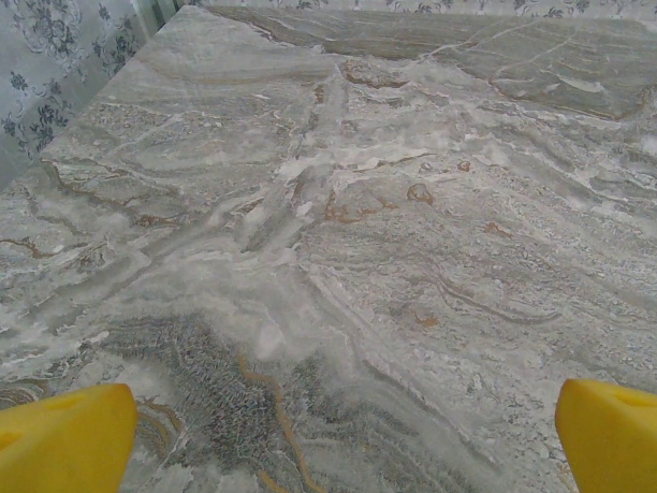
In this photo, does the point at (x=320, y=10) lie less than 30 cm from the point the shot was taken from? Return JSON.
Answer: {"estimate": false}
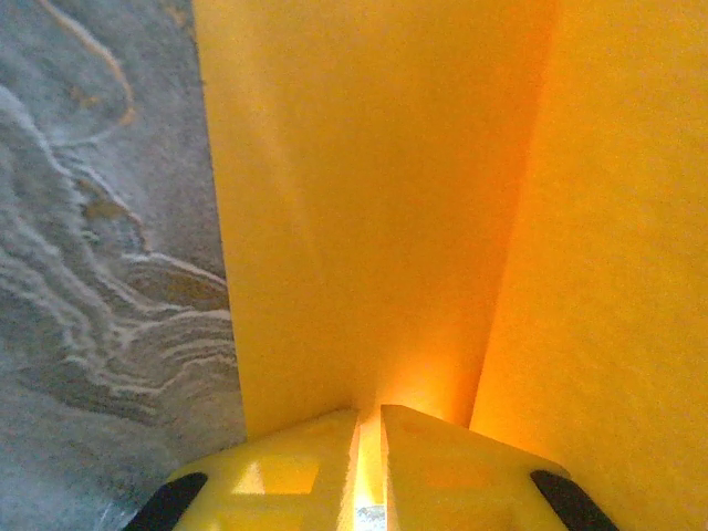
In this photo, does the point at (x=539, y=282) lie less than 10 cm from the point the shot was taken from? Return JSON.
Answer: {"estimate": true}
